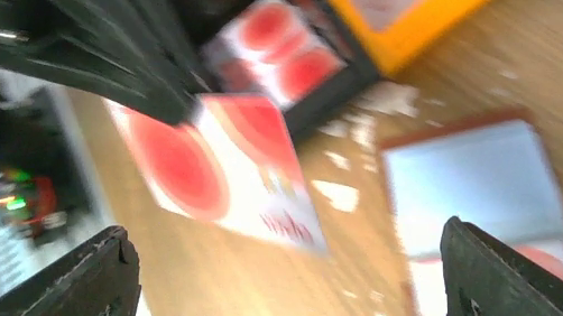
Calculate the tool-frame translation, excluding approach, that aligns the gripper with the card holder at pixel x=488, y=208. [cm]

right: 12.3 centimeters; down: 10.9 centimeters

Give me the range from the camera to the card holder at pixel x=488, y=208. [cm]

26.9 centimeters

